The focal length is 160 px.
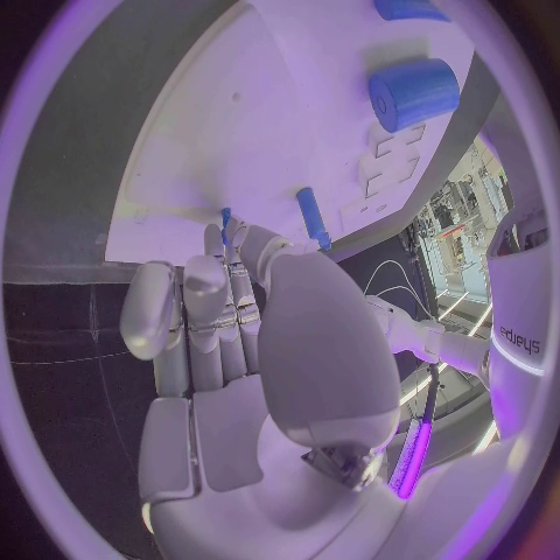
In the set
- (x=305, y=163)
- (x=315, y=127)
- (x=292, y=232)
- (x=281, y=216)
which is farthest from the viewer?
(x=292, y=232)

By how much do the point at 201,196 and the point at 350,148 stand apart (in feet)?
0.452

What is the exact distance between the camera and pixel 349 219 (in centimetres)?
26.0

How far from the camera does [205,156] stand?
0.089 meters

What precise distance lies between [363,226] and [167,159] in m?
0.386

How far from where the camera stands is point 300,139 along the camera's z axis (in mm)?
99

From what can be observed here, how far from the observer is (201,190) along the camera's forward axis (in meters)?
0.114

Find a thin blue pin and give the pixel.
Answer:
(225, 215)

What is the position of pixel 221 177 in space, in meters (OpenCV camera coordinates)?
(-0.041, -0.064, 0.110)

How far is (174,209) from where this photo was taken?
4.67 inches

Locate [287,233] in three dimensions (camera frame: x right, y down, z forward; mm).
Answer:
(22, -57, 243)

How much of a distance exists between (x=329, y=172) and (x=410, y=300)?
2.425 feet

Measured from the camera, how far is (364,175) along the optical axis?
13.3 centimetres

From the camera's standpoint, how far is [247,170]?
0.371ft

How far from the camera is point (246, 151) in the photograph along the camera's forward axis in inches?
3.79

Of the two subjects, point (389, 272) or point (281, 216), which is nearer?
point (281, 216)

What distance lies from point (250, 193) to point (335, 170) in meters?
0.088

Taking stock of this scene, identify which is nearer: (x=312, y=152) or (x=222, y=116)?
(x=222, y=116)
